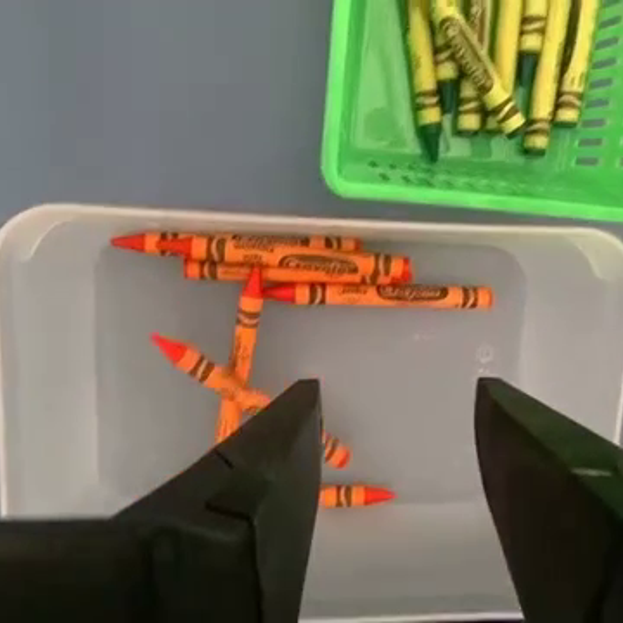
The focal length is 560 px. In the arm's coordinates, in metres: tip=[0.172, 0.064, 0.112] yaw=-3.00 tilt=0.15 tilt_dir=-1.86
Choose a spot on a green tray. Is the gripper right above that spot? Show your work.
Green tray: at (608, 175)
Going straight down, the gripper lands at: (361, 296)
Error right in the image ≈ 0.083 m
Error up in the image ≈ 0.045 m
Image right, in the arm's axes = (cos(yaw), sin(yaw)) = (cos(-3.00), sin(-3.00)) = (-0.990, -0.141)
Image up, in the arm's axes = (-sin(yaw), cos(yaw)) = (0.141, -0.990)
Move = error right × image right + error up × image up = 0.083 × (-0.990, -0.141) + 0.045 × (0.141, -0.990) = (-0.076, -0.056) m
Goal = tip + move = (0.172, 0.064) + (-0.076, -0.056) = (0.096, 0.008) m
Distance to move = √((-0.076)² + (-0.056)²) = 0.094 m
Lined up (within 0.02 m)? 0.094 ≥ 0.02, so no
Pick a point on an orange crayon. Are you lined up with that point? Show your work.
Orange crayon: at (400, 295)
Going straight down, the gripper lands at: (361, 296)
Error right in the image ≈ 0.015 m
Error up in the image ≈ 0.001 m
Image right, in the arm's axes = (cos(yaw), sin(yaw)) = (cos(-3.00), sin(-3.00)) = (-0.990, -0.141)
Image up, in the arm's axes = (-sin(yaw), cos(yaw)) = (0.141, -0.990)
Move = error right × image right + error up × image up = 0.015 × (-0.990, -0.141) + 0.001 × (0.141, -0.990) = (-0.015, -0.003) m
Goal = tip + move = (0.172, 0.064) + (-0.015, -0.003) = (0.157, 0.061) m
Distance to move = √((-0.015)² + (-0.003)²) = 0.015 m
Lined up (within 0.02 m)? 0.015 < 0.02, so yes
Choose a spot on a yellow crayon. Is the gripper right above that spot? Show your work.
Yellow crayon: at (469, 54)
Going straight down, the gripper lands at: (361, 296)
Error right in the image ≈ 0.038 m
Error up in the image ≈ 0.087 m
Image right, in the arm's axes = (cos(yaw), sin(yaw)) = (cos(-3.00), sin(-3.00)) = (-0.990, -0.141)
Image up, in the arm's axes = (-sin(yaw), cos(yaw)) = (0.141, -0.990)
Move = error right × image right + error up × image up = 0.038 × (-0.990, -0.141) + 0.087 × (0.141, -0.990) = (-0.025, -0.091) m
Goal = tip + move = (0.172, 0.064) + (-0.025, -0.091) = (0.147, -0.027) m
Distance to move = √((-0.025)² + (-0.091)²) = 0.094 m
Lined up (within 0.02 m)? 0.094 ≥ 0.02, so no
